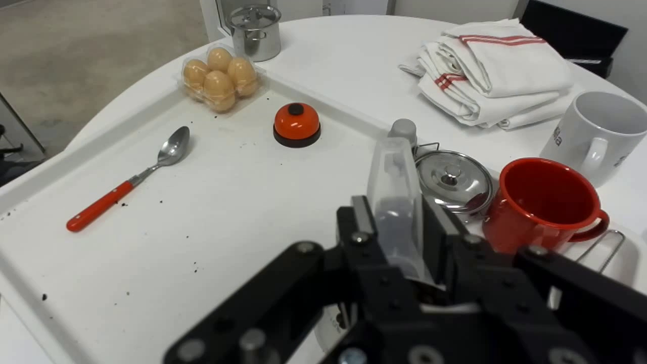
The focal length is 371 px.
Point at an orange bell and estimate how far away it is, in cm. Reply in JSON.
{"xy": [297, 124], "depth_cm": 51.0}
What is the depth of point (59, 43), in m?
2.312
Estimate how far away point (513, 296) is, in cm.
9.4
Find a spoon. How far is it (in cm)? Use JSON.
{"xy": [128, 179], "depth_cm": 49.7}
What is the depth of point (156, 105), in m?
0.565
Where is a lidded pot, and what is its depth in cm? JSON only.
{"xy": [454, 182], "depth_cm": 42.8}
